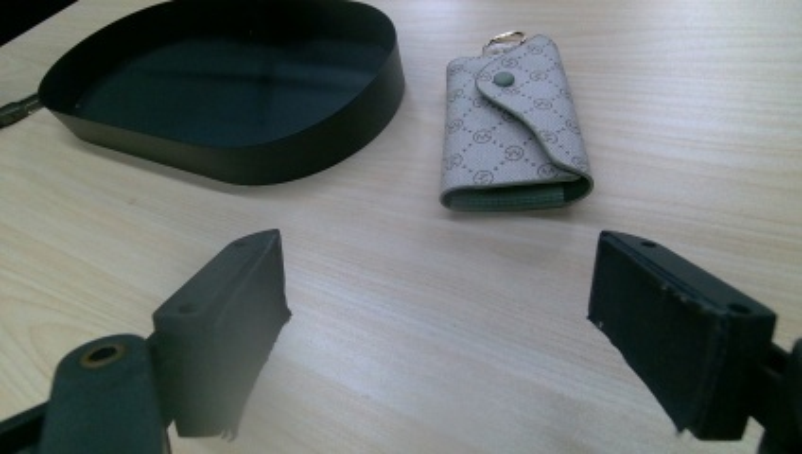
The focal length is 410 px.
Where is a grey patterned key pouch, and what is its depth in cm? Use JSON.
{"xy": [517, 167], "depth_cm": 17.8}
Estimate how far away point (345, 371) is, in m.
0.158
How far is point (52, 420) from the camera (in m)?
0.049
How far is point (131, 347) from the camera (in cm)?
6.2
